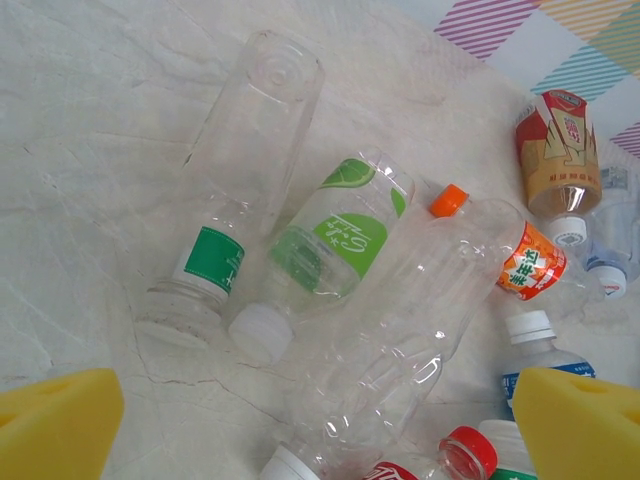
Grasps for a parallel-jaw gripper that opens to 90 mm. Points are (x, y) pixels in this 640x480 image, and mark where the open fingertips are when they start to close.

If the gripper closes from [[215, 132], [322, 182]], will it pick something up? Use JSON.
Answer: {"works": false, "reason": "too_narrow"}

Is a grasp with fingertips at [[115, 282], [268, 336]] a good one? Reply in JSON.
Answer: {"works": false, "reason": "finger_hits_object"}

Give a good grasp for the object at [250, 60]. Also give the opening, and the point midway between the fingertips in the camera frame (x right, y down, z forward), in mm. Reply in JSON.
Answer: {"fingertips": [[177, 133], [304, 184]], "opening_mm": 87, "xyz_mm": [-46, -53, 256]}

